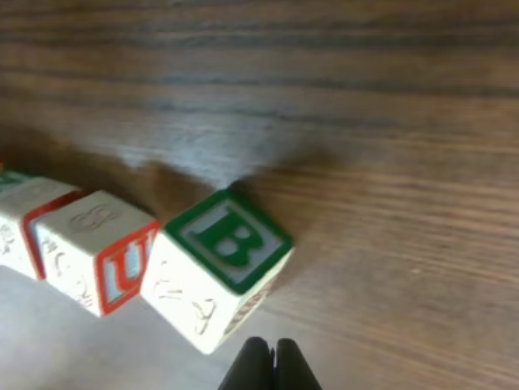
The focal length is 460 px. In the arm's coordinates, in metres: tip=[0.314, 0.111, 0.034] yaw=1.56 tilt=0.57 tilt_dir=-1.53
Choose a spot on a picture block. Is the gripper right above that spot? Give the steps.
Picture block: pixel (220, 253)
Where the gripper would land: (351, 260)
Gap right in the picture ≈ -0.029 m
Gap up in the picture ≈ 0.005 m
Picture right, in the arm's axes = (cos(yaw), sin(yaw)) = (cos(1.56), sin(1.56)) = (0.011, 1.000)
Picture up, in the arm's axes = (-sin(yaw), cos(yaw)) = (-1.000, 0.011)
Move = gap right * picture right + gap up * picture up = -0.029 * (0.011, 1.000) + 0.005 * (-1.000, 0.011) = (-0.005, -0.029) m
New position = tip + move = (0.314, 0.111) + (-0.005, -0.029) = (0.309, 0.082) m
Length of the move = sqrt((-0.005)^2 + (-0.029)^2) = 0.029 m
Lined up (within 0.02 m)? 0.029 >= 0.02, so no
